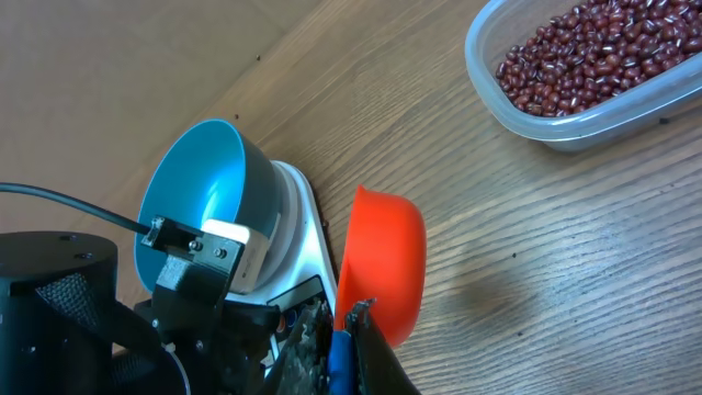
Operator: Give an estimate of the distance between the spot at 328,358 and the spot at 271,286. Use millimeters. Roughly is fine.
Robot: 283
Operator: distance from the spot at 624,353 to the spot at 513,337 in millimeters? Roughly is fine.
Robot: 58
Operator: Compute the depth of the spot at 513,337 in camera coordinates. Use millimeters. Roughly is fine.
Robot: 232
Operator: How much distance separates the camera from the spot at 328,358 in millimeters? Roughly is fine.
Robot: 68
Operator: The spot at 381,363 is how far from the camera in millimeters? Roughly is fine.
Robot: 63
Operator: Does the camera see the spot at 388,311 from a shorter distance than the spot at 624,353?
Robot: yes
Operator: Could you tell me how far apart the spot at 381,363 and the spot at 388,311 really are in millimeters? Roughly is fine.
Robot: 56
